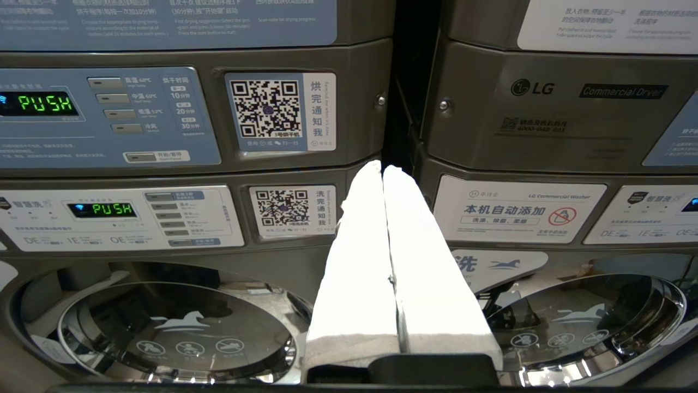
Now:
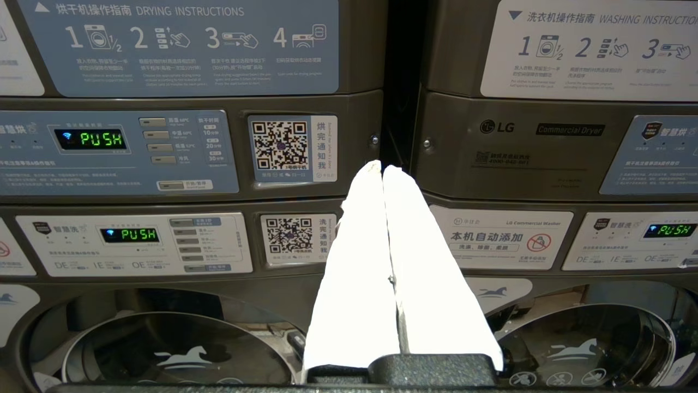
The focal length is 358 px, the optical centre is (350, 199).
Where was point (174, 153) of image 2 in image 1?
[139, 120]
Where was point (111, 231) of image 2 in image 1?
[80, 206]
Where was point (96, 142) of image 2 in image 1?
[39, 107]
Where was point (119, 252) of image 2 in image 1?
[94, 227]
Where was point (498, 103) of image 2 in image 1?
[537, 59]
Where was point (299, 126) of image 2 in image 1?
[288, 87]
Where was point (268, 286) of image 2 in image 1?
[263, 258]
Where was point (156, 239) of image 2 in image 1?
[133, 214]
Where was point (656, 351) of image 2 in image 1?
[662, 314]
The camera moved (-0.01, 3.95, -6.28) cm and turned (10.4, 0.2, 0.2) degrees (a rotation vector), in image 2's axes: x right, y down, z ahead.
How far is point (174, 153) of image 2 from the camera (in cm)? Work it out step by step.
Same point in image 1: (139, 120)
Lens distortion: small
Without the rotation = (139, 120) rotated by (-10.4, -0.2, -0.2) degrees = (142, 187)
Parallax in y = 187 - 153 = 34 px
Pixels from centre = 187 - 199 = -12 px
Depth = (focal length * move down - pixels from centre * move ahead) / parallax = (358 * 3.95 - (-12) * (-6.28)) / 34 = (1414.1 - 75.36) / 34 = 1338.74 / 34 = 39.4 cm
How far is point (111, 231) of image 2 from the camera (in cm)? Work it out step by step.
Same point in image 1: (80, 206)
Lens distortion: small
Without the rotation = (80, 206) rotated by (-10.4, -0.2, -0.2) degrees = (73, 273)
Parallax in y = 273 - 231 = 42 px
Pixels from centre = 273 - 199 = 74 px
Depth = (focal length * move down - pixels from centre * move ahead) / parallax = (358 * 3.95 - 74 * (-6.28)) / 42 = (1414.1 - (-464.72)) / 42 = 1878.82 / 42 = 44.7 cm
